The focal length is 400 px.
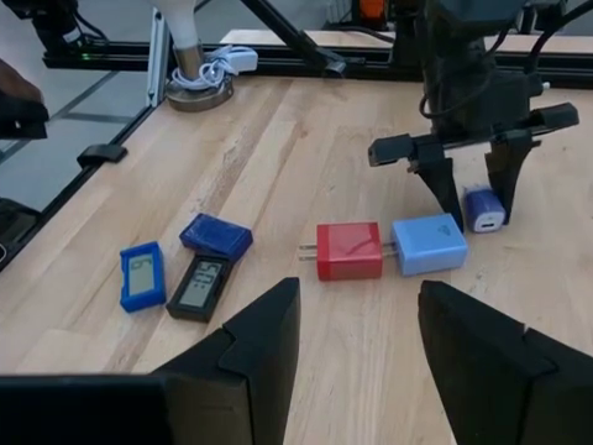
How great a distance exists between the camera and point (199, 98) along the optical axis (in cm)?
57.3

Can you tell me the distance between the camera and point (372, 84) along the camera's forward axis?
1.923 ft

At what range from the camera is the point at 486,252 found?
349 millimetres

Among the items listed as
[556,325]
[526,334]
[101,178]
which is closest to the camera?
[526,334]

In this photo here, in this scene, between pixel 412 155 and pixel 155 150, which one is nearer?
pixel 412 155

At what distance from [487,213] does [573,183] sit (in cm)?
13.0

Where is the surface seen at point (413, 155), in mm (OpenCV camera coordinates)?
(105, -60, 352)

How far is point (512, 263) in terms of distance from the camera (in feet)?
1.10

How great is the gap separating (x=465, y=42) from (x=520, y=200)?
0.565ft

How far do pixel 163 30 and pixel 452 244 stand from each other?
0.51 m

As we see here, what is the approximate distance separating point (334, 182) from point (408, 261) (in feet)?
0.48

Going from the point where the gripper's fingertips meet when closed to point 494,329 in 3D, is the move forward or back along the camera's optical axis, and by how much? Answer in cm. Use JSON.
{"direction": "back", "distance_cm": 3.7}

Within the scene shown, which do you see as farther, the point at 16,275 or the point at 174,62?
the point at 174,62

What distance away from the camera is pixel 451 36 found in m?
0.30

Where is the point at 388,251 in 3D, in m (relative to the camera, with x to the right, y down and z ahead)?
(0.085, 0.027, 0.362)

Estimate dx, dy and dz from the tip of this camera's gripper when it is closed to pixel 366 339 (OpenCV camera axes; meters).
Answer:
(0.037, 0.071, 0.197)

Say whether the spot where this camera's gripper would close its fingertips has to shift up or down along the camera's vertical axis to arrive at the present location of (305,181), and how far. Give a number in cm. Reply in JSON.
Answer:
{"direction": "up", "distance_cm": 6.5}

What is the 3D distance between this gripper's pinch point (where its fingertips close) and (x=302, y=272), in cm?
25.1

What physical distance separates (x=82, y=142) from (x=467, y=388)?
249.4 cm

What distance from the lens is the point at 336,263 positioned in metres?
0.33

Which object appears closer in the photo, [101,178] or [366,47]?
[101,178]

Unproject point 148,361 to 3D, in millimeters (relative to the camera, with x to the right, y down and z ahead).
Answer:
(-113, 107, 314)

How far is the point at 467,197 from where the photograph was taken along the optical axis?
376mm

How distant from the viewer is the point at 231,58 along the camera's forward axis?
58.8 cm

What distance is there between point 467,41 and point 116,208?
38.1cm

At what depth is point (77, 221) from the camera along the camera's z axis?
440 millimetres

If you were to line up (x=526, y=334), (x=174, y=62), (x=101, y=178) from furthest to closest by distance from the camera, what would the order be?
1. (x=174, y=62)
2. (x=101, y=178)
3. (x=526, y=334)
